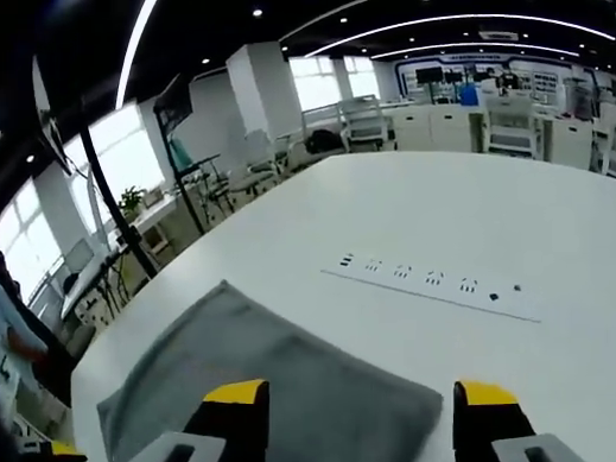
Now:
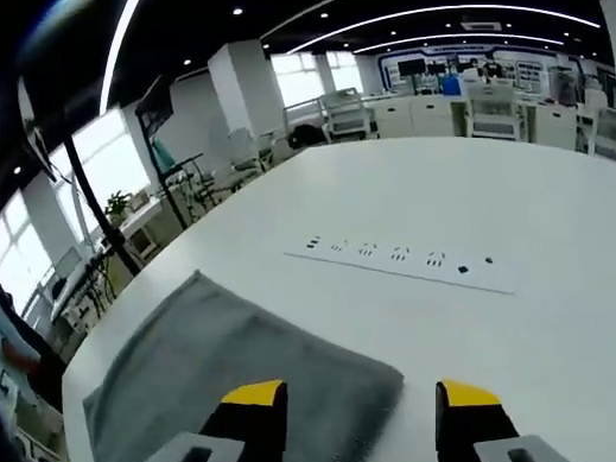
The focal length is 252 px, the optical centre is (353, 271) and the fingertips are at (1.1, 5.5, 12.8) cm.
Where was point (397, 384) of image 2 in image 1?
[436, 406]
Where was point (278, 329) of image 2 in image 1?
[316, 349]
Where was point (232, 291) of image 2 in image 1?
[263, 305]
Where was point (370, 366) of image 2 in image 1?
[414, 389]
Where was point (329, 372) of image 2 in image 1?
[369, 394]
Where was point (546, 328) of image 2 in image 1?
[566, 354]
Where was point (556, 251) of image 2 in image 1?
[575, 278]
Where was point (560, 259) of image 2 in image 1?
[579, 286]
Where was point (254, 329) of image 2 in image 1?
[290, 347]
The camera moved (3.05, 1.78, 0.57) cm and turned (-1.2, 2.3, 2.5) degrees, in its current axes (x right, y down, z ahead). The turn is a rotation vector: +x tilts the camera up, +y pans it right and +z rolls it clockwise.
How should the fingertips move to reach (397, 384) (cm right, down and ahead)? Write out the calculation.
Same point in image 1: (436, 406)
Lens distortion: too large to triangulate
Estimated depth ≈ 17.0 cm
Right of the camera ≈ 3.2 cm
Down from the camera ≈ 8.3 cm
Offset = (right, down, depth) - fingertips = (3.2, 8.3, 17.0) - (1.1, 5.5, 12.8) = (2.1, 2.8, 4.2) cm
Between the fingers? no
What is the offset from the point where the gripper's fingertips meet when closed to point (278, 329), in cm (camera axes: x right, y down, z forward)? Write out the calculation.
Same point in image 1: (316, 349)
Lens distortion: too large to triangulate
Estimated depth ≈ 23.9 cm
Right of the camera ≈ -7.5 cm
Down from the camera ≈ 5.8 cm
Offset = (right, down, depth) - fingertips = (-7.5, 5.8, 23.9) - (1.1, 5.5, 12.8) = (-8.6, 0.3, 11.1) cm
Between the fingers? no
